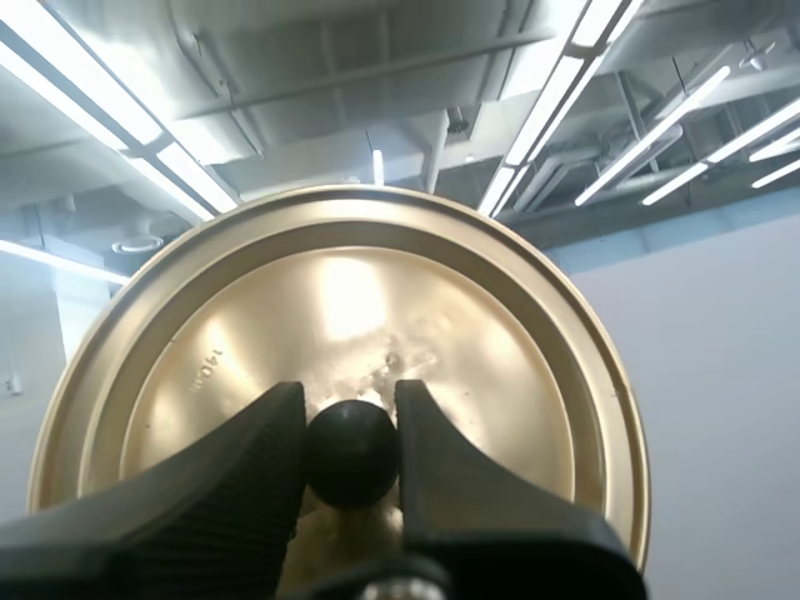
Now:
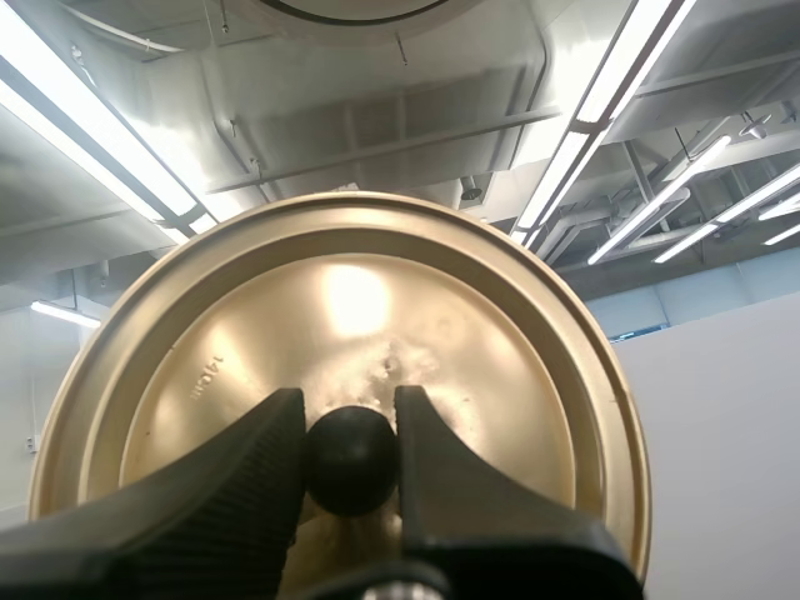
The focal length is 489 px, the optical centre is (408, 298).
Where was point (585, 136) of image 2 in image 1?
[580, 63]
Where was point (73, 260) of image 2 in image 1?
[34, 194]
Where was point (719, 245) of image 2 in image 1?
[706, 187]
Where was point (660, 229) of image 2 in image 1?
[650, 169]
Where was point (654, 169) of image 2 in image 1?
[647, 105]
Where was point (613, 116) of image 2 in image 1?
[610, 40]
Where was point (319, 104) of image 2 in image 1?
[293, 19]
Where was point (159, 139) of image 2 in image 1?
[116, 57]
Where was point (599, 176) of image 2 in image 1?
[590, 112]
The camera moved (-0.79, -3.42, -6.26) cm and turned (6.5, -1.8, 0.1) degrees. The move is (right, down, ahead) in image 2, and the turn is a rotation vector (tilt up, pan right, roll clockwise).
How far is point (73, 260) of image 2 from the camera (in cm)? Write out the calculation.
In image 1: (34, 194)
Lens distortion: small
With the camera's turn undone = (34, 194) rotated by (-6.5, 1.8, -0.1) degrees = (64, 253)
Shift in x = 64 - 73 = -9 px, too small to triangulate
Estimated depth ~ 268.3 cm
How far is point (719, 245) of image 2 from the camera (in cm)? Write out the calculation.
In image 1: (706, 187)
Lens distortion: small
With the camera's turn undone = (706, 187) rotated by (-6.5, 1.8, -0.1) degrees = (721, 242)
Shift in y = 242 - 245 = -3 px, too small to triangulate
Estimated depth ~ 516.0 cm
